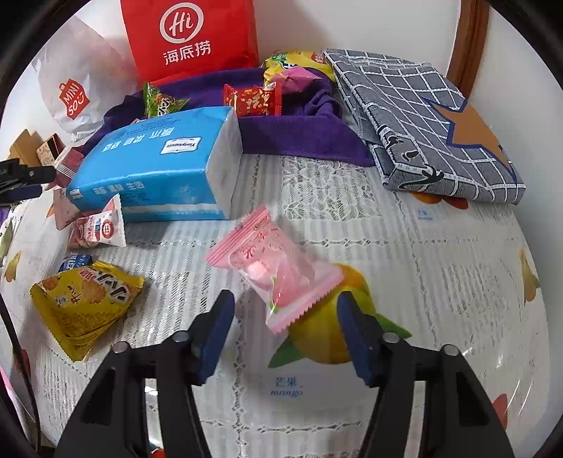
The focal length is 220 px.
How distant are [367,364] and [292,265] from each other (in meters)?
0.06

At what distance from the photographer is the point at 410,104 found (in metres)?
0.23

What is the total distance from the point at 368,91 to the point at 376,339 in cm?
23.8

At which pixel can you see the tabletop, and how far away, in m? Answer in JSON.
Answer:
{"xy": [440, 282], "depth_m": 0.130}

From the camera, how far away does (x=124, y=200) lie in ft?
0.42

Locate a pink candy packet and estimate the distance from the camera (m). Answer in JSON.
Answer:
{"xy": [276, 271], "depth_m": 0.113}

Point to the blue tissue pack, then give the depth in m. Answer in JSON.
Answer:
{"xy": [158, 169], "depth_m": 0.111}

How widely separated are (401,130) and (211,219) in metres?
0.18

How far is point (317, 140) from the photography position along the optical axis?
18.1 cm

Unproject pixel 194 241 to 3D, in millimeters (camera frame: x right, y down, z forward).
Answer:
(-68, 1, 149)

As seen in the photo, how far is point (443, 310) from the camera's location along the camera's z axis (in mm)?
119

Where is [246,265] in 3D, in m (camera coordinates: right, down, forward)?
(-0.021, 0.014, 0.116)

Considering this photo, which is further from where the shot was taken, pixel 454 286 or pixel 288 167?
pixel 288 167

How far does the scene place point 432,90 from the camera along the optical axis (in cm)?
24.1

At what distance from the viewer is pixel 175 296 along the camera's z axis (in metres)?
0.13

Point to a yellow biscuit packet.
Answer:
(84, 307)

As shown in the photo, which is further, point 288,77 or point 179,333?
point 288,77

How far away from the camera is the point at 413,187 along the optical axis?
0.16 m

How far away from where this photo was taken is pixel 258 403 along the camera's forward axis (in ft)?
0.31

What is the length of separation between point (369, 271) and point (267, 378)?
0.09m

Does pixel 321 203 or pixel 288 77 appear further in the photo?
pixel 288 77
